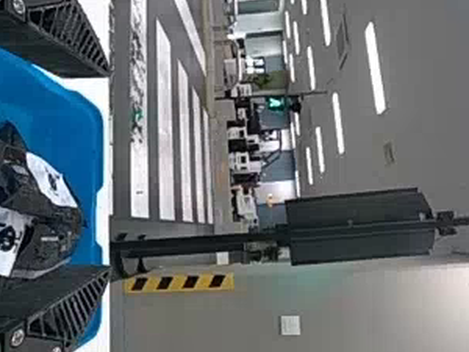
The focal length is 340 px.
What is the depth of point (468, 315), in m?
2.182
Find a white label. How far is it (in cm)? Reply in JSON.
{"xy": [47, 176], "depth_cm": 37.5}
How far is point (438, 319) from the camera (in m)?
2.195
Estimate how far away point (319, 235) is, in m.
1.657
